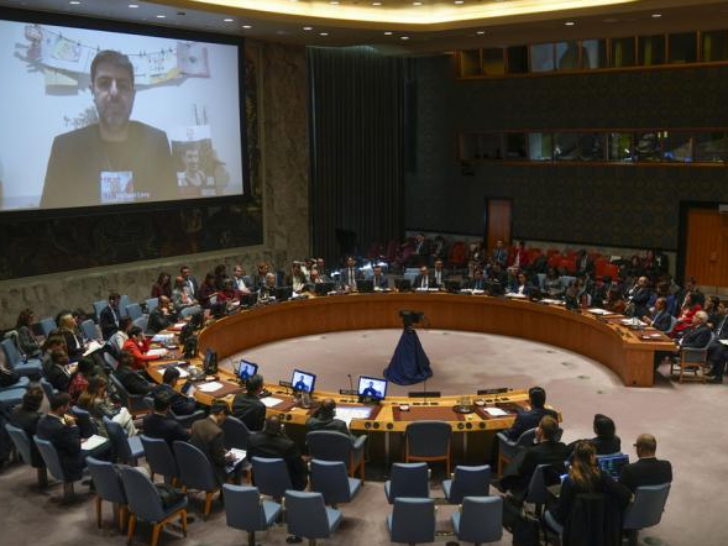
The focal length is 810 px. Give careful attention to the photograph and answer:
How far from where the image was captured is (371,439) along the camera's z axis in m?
8.46

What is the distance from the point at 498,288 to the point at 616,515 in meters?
8.76

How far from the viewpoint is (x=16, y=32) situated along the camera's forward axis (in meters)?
13.5

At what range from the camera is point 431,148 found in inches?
897

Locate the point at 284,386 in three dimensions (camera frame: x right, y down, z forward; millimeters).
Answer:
(-910, 1301, 9301)

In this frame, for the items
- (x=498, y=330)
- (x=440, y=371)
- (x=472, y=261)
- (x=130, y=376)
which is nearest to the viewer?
(x=130, y=376)

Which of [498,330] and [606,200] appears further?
[606,200]

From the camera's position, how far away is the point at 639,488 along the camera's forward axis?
6.42 m

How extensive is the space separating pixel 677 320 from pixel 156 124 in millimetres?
10360

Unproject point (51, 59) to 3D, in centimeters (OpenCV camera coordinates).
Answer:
(-543, -371, 1408)

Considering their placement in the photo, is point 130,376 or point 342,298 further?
point 342,298

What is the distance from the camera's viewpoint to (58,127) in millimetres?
14356

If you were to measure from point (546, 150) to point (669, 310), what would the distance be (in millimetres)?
7917

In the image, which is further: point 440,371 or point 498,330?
point 498,330

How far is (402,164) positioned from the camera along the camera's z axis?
22962mm

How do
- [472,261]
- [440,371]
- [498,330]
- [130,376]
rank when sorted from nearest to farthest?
[130,376]
[440,371]
[498,330]
[472,261]

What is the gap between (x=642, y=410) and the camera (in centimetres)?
1051

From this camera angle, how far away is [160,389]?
849cm

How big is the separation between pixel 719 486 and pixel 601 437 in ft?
7.06

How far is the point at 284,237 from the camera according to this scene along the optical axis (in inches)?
768

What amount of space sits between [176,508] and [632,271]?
12.7 m

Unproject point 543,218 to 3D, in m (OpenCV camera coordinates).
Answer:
(4.59, -1.41, 20.72)

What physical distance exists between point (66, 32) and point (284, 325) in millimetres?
6422
